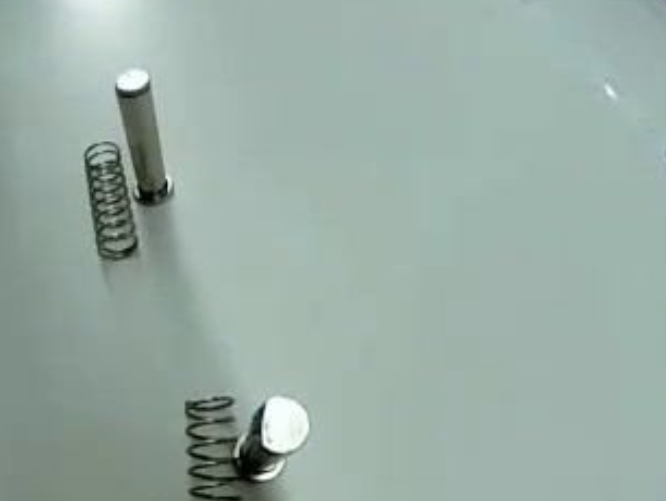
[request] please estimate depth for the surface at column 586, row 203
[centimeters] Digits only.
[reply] 23
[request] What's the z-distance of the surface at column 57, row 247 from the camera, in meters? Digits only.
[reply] 0.15
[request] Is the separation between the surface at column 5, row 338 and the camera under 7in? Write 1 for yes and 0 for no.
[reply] 1
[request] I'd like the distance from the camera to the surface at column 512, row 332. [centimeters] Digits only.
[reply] 17
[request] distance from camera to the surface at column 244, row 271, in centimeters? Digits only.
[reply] 16
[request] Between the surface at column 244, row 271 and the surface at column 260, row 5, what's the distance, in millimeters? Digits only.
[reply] 200
